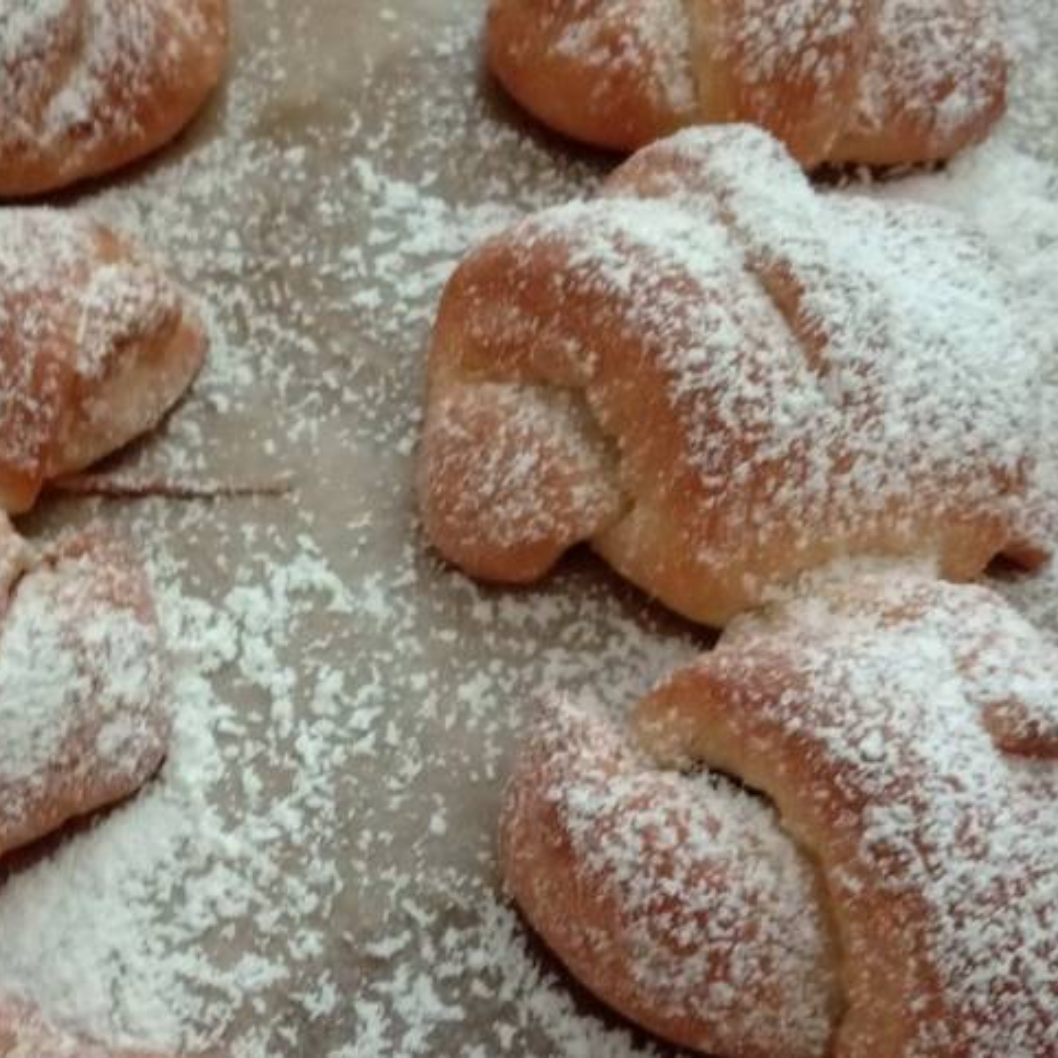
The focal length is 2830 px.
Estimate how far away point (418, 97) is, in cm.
51.0
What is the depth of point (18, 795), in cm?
41.5
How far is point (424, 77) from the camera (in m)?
0.512
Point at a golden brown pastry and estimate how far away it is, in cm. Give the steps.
Pixel: (729, 385)
Opposite edges: (431, 389), (1037, 376)
Size in pixels = sqrt((1037 - 431)^2 + (389 - 376)^2) = 606 px
Physical size ≈ 9.5 cm
Depth = focal length * physical size / size in pixels = 2830 * 9.5 / 606 = 44.4 cm
